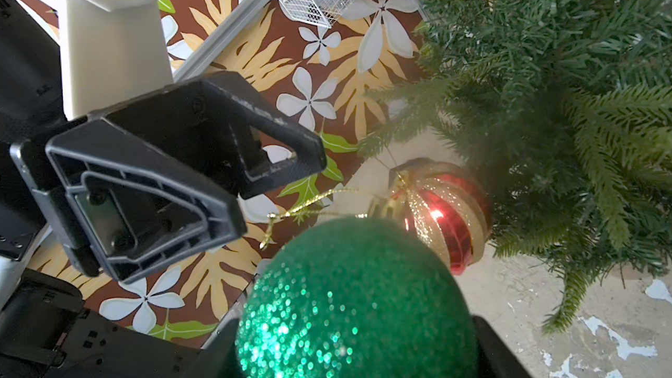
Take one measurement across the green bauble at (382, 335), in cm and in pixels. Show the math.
Physical size ≈ 5.1 cm
Opposite edges: (237, 335), (474, 335)
Size in the image = 474 - 237 = 237 px
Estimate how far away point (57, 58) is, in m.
0.197
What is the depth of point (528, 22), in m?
0.226
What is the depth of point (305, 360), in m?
0.067
